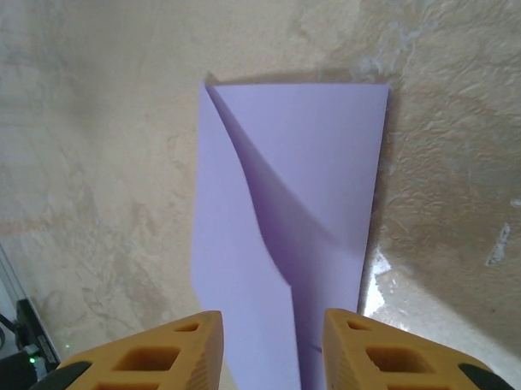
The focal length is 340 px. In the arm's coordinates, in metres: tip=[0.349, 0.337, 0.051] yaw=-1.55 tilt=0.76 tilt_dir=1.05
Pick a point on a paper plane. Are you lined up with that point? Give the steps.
Paper plane: at (292, 205)
Spot straight below the gripper: (339, 288)
Gap right in the picture ~ -0.021 m
Gap up in the picture ~ 0.028 m
Picture right, in the arm's axes = (cos(yaw), sin(yaw)) = (cos(-1.55), sin(-1.55)) = (0.021, -1.000)
Picture up, in the arm's axes = (-sin(yaw), cos(yaw)) = (1.000, 0.021)
Move = gap right * picture right + gap up * picture up = -0.021 * (0.021, -1.000) + 0.028 * (1.000, 0.021) = (0.028, 0.022) m
New position = tip + move = (0.349, 0.337) + (0.028, 0.022) = (0.377, 0.359) m
Distance to move = sqrt(0.028**2 + 0.022**2) = 0.036 m
Lined up (within 0.02 m)? 0.036 >= 0.02, so no
